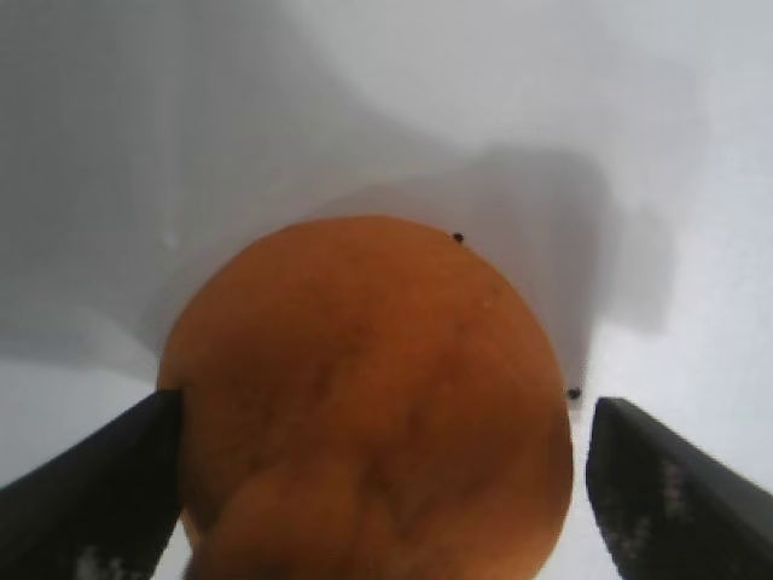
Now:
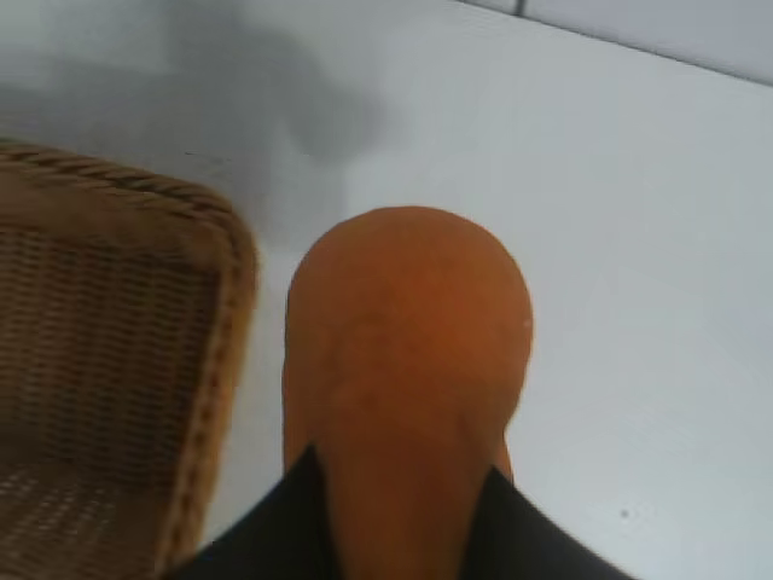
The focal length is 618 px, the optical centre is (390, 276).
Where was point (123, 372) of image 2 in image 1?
out of view
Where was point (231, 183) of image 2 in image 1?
out of view
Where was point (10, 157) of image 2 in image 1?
out of view
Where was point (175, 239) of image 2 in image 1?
out of view
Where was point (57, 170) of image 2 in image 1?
out of view
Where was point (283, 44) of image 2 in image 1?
out of view
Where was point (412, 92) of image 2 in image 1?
out of view
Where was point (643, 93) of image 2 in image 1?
out of view
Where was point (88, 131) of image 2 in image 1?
out of view
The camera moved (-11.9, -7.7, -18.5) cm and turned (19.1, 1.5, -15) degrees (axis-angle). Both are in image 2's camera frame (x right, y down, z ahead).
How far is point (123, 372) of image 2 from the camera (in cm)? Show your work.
Same point in image 1: out of view, so can't triangulate
Depth by eye: about 32.9 cm
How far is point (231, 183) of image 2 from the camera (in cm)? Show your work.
Same point in image 1: out of view, so can't triangulate
Depth by eye: about 33.7 cm
